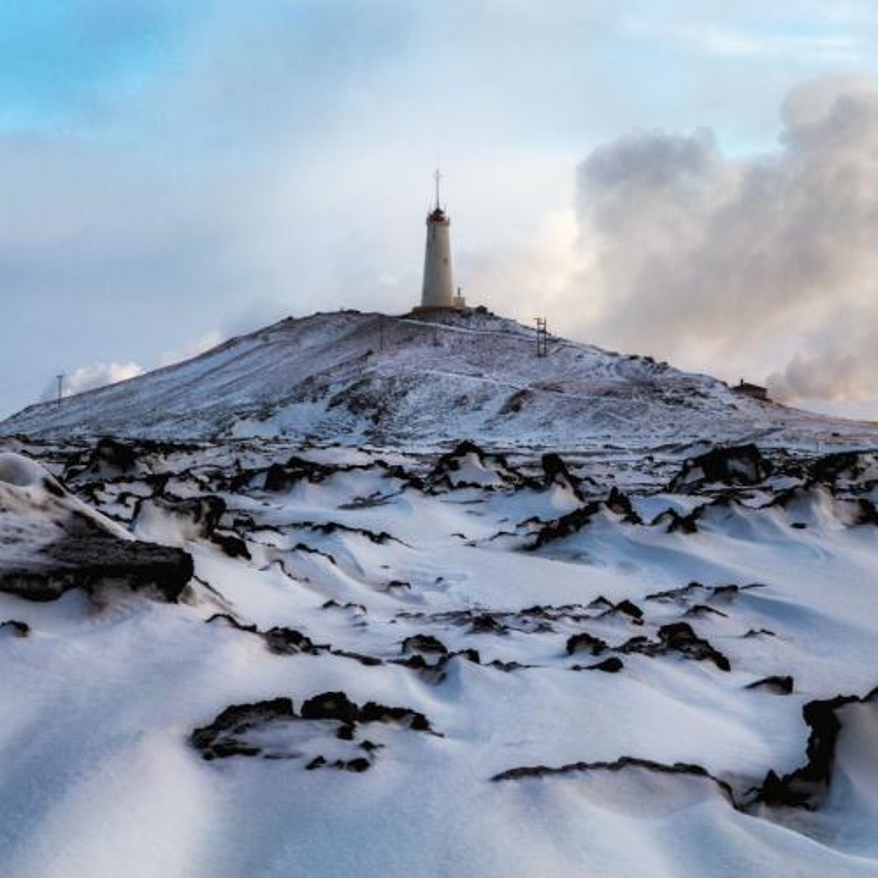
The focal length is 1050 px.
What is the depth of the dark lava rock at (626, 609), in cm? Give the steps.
Edges: (614, 605), (643, 616)
True size ≈ 21.3 cm
Apparent size = √((643 − 614)² + (616 − 605)²) = 31 px
Distance from the camera = focal length × true size ÷ apparent size = 1050 × 21.3 ÷ 31 = 721.5 cm
